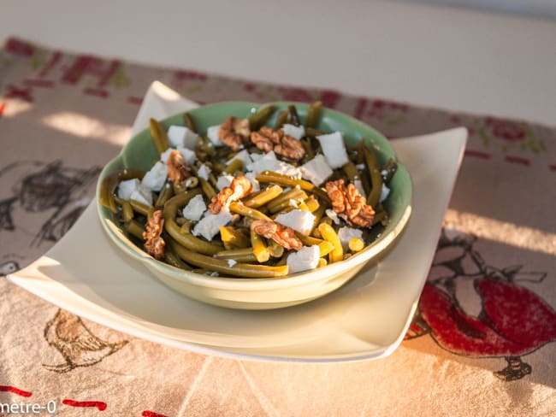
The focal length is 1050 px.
Measured end to end, the walnut half @ (278,143) is approximately 3.3 cm.
Tip to tip, the green ceramic bowl @ (263,286) measures about 15.3 cm.
The estimated width of the cooked green bean @ (226,267) is 0.7 cm.
